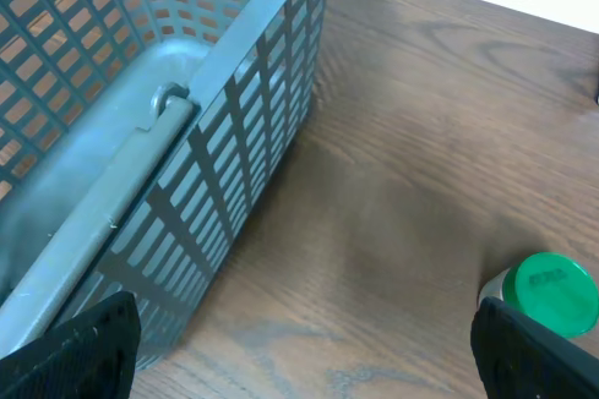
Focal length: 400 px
### Report fingertip-to-green-lidded jar at (546, 287) range. I need it in inches. Tell me briefly.
About 11 inches straight-line.

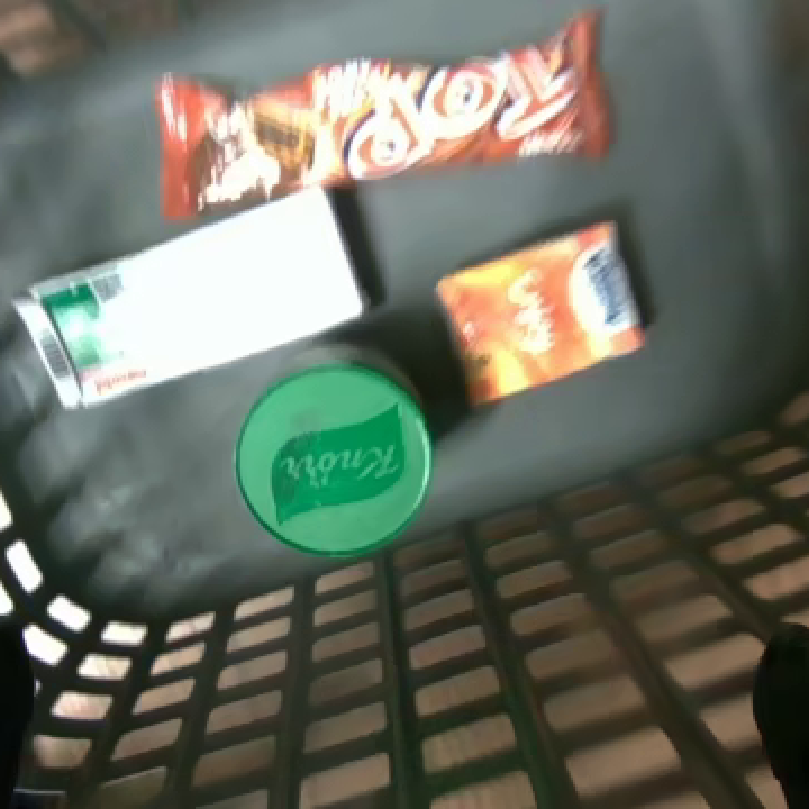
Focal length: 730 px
### Report fingertip-to-green-lidded jar at (335, 446) range. I need it in inches. Tell me briefly.
About 6 inches straight-line.

